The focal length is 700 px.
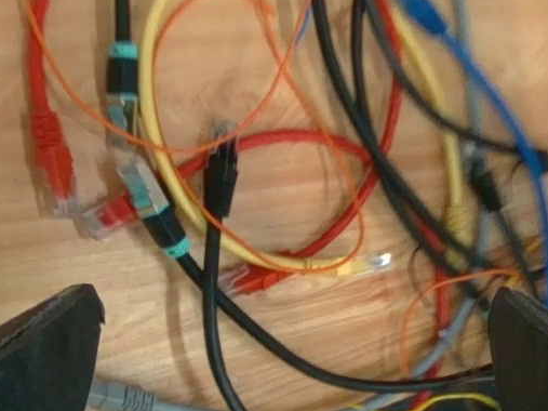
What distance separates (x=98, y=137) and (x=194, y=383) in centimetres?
11.8

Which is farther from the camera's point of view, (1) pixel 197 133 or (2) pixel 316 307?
(2) pixel 316 307

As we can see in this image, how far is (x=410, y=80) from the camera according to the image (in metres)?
0.348

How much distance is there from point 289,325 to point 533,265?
16.8cm

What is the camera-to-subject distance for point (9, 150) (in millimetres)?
285

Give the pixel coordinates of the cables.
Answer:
[246, 148]

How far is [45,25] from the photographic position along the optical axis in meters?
0.292

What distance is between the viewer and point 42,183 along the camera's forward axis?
0.291m

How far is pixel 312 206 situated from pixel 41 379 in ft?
0.792

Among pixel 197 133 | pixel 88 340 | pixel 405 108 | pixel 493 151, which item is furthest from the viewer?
pixel 493 151

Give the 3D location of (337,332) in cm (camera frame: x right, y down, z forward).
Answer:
(3.3, 6.5, 35.6)

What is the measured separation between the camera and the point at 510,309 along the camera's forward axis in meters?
0.133

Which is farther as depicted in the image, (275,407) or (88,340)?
(275,407)

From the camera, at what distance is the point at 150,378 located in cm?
31.2

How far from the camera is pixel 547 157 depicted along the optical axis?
16.09 inches

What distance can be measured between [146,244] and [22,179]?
5.9cm

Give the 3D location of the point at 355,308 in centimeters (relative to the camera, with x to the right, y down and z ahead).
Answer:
(4.2, 5.3, 36.0)

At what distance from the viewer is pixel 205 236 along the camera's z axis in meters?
0.312
